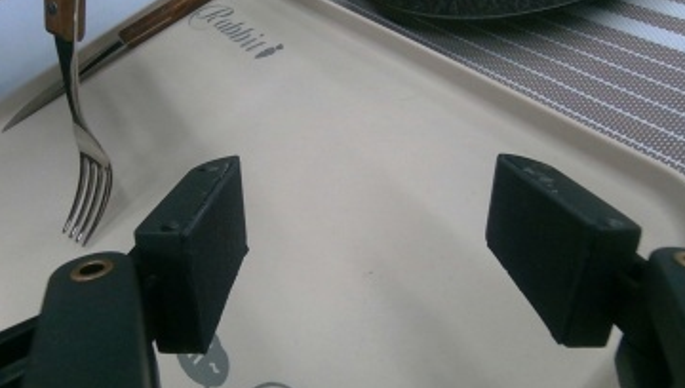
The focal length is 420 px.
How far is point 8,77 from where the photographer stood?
0.338 metres

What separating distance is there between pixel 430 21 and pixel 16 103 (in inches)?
11.78

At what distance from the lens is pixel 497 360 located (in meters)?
0.145

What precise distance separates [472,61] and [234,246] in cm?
18.9

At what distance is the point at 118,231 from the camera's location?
21.7cm

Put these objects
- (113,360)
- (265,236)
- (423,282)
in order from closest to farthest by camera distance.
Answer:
(113,360) < (423,282) < (265,236)

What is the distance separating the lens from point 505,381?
14.1 cm

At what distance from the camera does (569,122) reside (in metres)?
0.179

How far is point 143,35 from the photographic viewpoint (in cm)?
31.3

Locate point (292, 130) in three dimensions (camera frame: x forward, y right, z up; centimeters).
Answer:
(22.9, -2.8, 3.5)

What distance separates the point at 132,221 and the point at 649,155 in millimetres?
250

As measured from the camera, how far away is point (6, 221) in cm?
24.1

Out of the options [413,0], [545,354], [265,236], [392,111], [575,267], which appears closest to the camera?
[575,267]

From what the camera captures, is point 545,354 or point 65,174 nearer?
point 545,354

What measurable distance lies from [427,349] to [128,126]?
0.227 metres

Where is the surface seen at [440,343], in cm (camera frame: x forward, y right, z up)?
(15.2, 3.6, -5.5)

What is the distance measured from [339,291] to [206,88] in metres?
0.169

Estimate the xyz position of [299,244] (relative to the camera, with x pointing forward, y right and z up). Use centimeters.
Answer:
(18.8, -1.9, -2.3)

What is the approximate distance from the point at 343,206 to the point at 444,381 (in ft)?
0.281

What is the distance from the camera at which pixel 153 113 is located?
0.873 feet

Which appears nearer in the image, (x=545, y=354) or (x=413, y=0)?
(x=545, y=354)

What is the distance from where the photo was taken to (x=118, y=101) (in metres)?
0.282

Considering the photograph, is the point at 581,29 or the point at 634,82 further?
the point at 581,29
